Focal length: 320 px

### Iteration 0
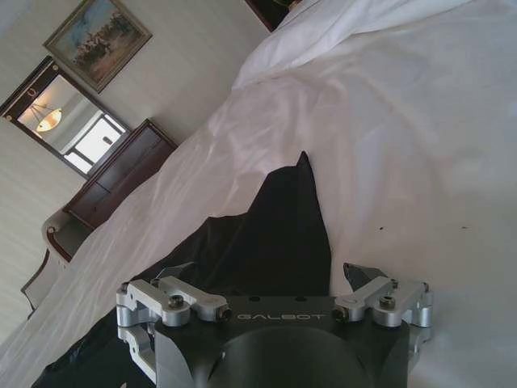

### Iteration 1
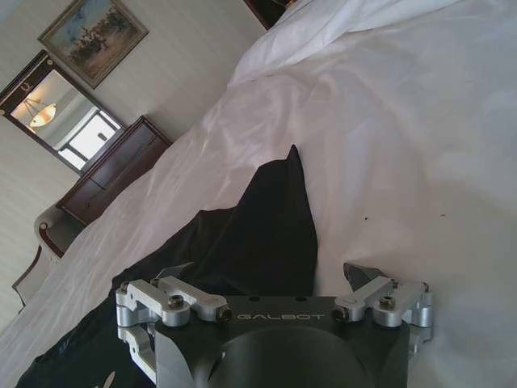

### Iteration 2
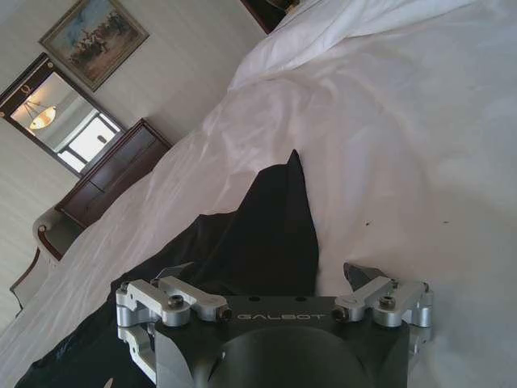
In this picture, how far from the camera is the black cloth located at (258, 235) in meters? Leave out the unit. 0.311
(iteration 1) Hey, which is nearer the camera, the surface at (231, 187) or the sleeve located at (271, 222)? sleeve located at (271, 222)
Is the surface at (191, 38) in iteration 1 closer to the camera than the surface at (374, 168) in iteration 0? no
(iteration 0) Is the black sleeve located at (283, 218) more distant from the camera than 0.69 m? no
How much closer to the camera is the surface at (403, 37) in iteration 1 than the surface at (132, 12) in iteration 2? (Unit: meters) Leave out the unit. 2.700
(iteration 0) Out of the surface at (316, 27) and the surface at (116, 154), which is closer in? surface at (316, 27)
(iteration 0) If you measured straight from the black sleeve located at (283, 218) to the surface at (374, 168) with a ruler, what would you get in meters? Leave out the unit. 0.097
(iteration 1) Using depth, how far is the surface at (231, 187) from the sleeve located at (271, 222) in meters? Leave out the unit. 0.173
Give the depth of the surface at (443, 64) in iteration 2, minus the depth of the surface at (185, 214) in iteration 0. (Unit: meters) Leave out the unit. -0.280
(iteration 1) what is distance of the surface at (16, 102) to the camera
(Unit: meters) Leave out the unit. 2.978
